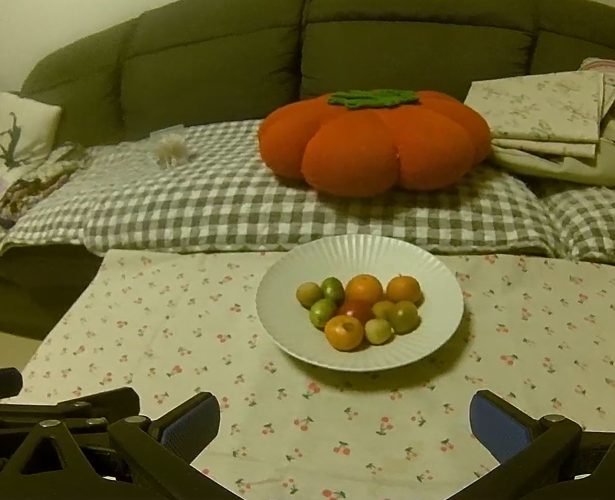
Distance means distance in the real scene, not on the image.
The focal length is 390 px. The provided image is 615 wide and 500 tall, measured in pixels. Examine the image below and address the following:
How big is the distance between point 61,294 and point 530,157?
3.173 feet

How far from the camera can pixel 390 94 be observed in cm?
60.3

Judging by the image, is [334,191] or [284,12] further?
[284,12]

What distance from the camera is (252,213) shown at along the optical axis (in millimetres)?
562

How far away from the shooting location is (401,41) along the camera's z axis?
0.869 m

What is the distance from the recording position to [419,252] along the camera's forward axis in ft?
1.477

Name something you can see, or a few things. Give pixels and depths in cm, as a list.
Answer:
- dark green sofa (218, 50): 98.7 cm
- cherry-print tablecloth (531, 348): 34.9 cm
- grey checked blanket (218, 209): 57.7 cm
- orange pumpkin cushion (372, 147): 49.1 cm
- white ribbed plate (293, 266): 45.5 cm

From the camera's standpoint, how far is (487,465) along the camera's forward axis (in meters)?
0.253

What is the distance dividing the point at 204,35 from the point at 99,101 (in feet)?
1.346

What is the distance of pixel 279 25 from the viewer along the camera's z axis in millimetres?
948

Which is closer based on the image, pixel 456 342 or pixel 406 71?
pixel 456 342

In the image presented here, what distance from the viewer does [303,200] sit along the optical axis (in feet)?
1.835

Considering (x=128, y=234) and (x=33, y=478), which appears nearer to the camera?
(x=33, y=478)

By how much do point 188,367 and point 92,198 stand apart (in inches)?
19.25

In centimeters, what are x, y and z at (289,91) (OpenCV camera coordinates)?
(-5.5, -42.8, 100.2)

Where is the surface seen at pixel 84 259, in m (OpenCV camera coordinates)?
(-0.416, 0.005, 0.651)

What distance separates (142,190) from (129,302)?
0.232m

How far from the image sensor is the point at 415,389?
330mm
